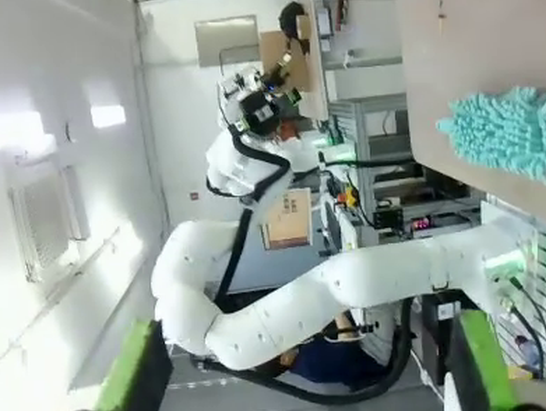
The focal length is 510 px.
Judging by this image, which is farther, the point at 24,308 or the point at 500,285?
the point at 24,308

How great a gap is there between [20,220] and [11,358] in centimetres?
71.1

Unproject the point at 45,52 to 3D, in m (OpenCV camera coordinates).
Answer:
(-1.424, -0.932, 2.816)

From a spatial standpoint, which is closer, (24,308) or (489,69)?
(489,69)

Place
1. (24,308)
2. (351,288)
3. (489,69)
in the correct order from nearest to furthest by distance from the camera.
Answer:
(489,69) → (351,288) → (24,308)

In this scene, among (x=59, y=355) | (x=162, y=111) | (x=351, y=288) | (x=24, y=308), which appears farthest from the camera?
(x=162, y=111)

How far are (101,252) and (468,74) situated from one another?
9.499 feet

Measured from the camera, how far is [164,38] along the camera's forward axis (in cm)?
497.2

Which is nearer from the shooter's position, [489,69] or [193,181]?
[489,69]

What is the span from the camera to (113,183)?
3697mm

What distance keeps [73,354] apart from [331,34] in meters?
4.121

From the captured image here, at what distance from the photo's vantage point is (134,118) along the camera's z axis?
174.93 inches

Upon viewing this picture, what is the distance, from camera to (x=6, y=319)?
203.2 centimetres

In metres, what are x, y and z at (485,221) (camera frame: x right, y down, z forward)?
(0.471, 0.039, 1.054)

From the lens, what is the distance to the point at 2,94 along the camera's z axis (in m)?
2.286

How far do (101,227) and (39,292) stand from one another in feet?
3.305

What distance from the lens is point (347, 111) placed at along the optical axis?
253.7 cm

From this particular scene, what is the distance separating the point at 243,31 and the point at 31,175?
127.49 inches

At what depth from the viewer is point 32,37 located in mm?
2669

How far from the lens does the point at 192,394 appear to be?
3572 mm

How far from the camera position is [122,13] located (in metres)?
4.447

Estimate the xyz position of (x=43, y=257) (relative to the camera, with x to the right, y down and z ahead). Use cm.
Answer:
(-122.4, 28.6, 250.1)

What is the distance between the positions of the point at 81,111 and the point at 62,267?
3.824 feet
